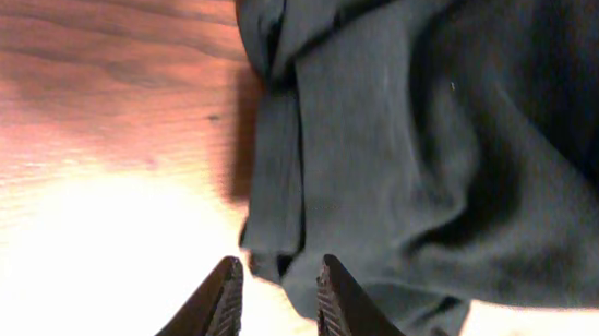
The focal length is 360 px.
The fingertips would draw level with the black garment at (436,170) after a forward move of 101 mm.
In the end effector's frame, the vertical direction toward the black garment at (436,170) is down.
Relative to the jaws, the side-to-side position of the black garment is 92 mm to the right.
